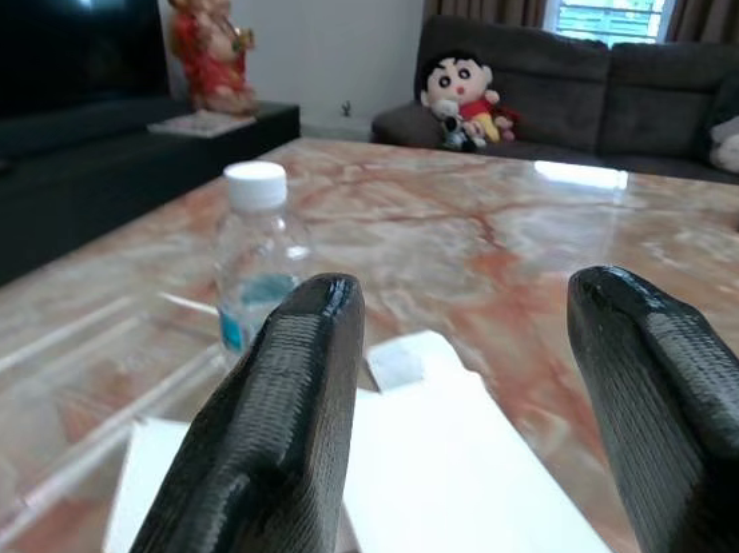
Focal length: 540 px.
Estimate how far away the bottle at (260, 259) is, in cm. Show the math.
Physical size ≈ 4.6 cm
Edges: (217, 259), (309, 259)
Apparent size = 309 - 217 = 92 px
Depth = focal length * physical size / apparent size = 540 * 4.6 / 92 = 27.0 cm
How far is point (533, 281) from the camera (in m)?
0.472
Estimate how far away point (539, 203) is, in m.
0.671
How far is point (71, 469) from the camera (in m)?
0.259
